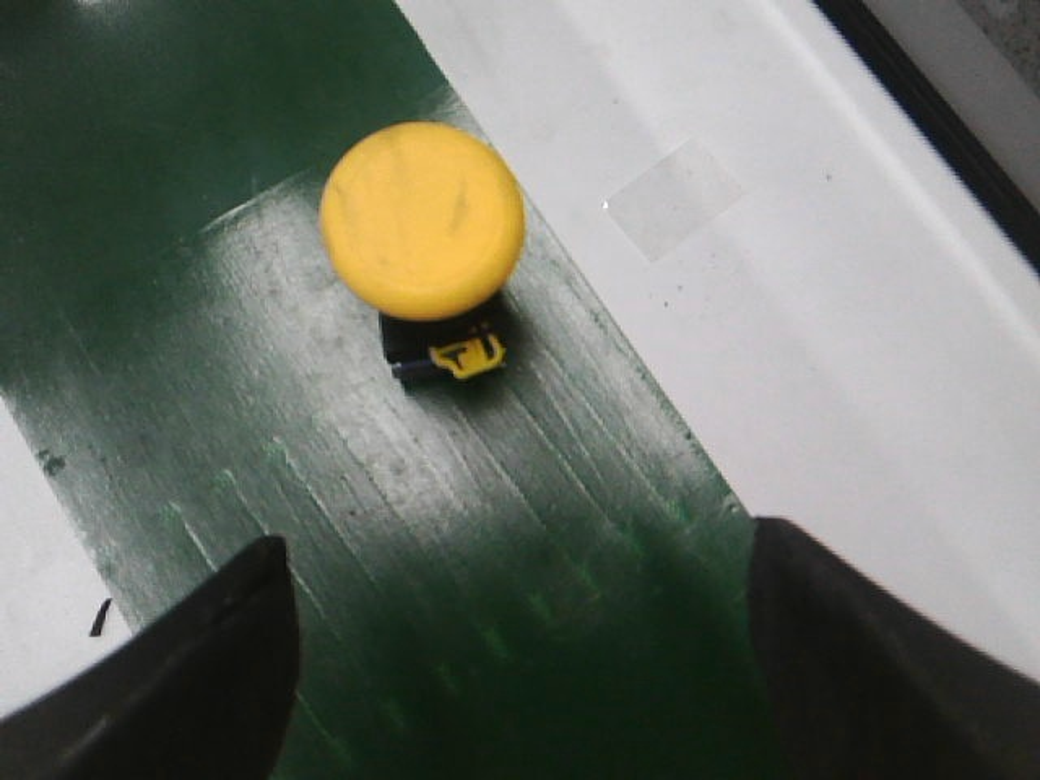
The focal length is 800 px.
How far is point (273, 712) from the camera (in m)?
0.102
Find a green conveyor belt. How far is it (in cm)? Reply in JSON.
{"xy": [522, 543], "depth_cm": 20.7}
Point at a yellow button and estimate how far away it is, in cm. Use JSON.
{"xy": [420, 202], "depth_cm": 15.0}
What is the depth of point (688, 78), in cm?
31.9
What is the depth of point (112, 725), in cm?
7.0
